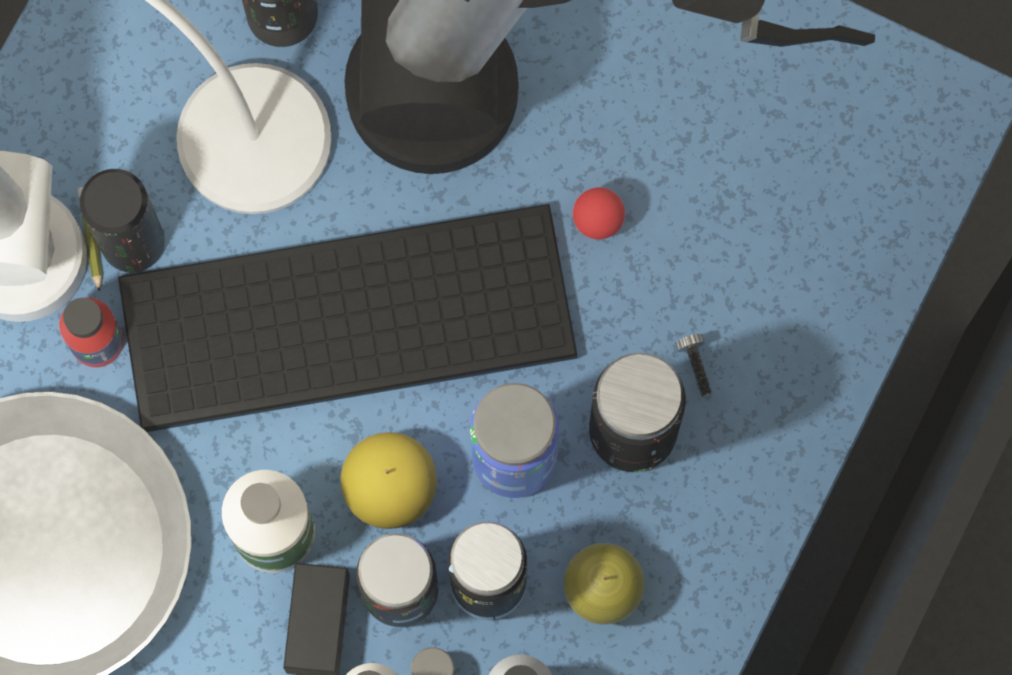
depth from camera for the bottle at x=91, y=332
(Unit: metres)
2.46 m.
For pixel x=885, y=511 and pixel x=311, y=539, whose distance to the camera is larger?
Pixel x=885, y=511.
Straight-line distance, the keyboard at x=346, y=318 to the can at x=122, y=220, in metres?
0.21 m.
Report the depth value at the can at x=122, y=220. (Unit: metres)
2.44 m.
Please identify which of pixel x=946, y=674 and the keyboard at x=346, y=318 is nearest the camera.
The keyboard at x=346, y=318.
How far is pixel x=124, y=532 from where the picture was taken, in metres?
2.51 m.
I want to know how far pixel x=153, y=378 is from the camera. (Unit: metres)
2.53 m.
